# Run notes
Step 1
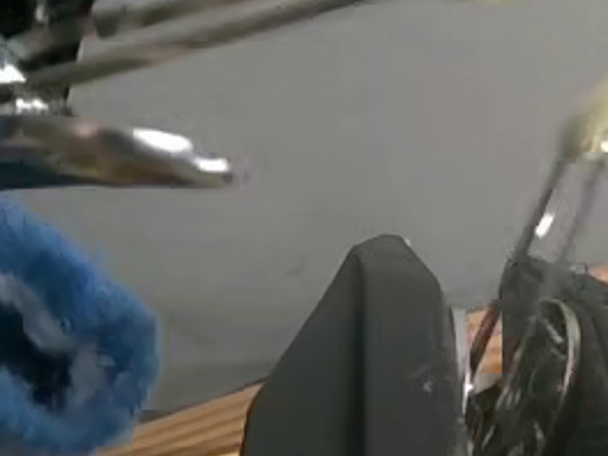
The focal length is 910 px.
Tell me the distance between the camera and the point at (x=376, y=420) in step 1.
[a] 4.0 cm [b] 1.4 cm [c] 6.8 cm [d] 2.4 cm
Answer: [c]
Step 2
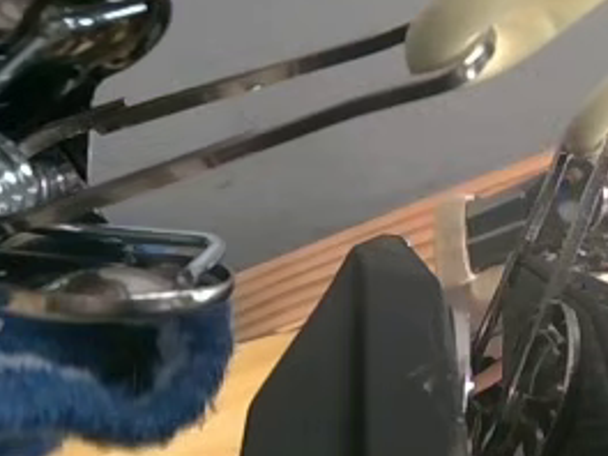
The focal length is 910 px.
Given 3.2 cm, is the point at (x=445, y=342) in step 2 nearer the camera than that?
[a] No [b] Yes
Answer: [a]
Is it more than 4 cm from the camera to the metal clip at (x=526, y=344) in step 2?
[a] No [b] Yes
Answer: [b]
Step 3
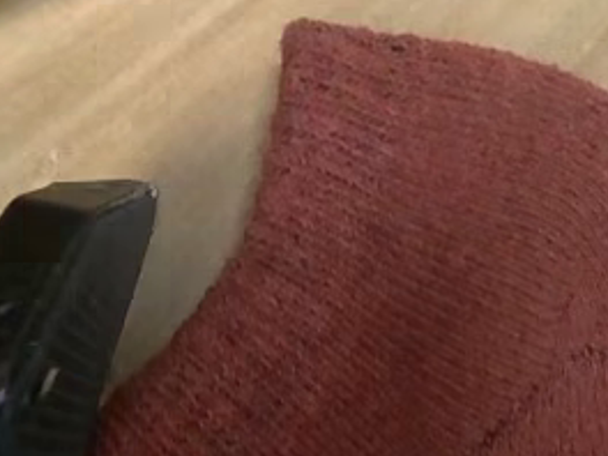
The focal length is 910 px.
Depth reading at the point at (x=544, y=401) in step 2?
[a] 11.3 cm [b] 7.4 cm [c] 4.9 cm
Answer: [b]
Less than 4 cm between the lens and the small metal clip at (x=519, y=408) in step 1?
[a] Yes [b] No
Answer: [b]
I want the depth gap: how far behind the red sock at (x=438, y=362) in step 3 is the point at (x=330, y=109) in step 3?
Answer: 2.0 cm
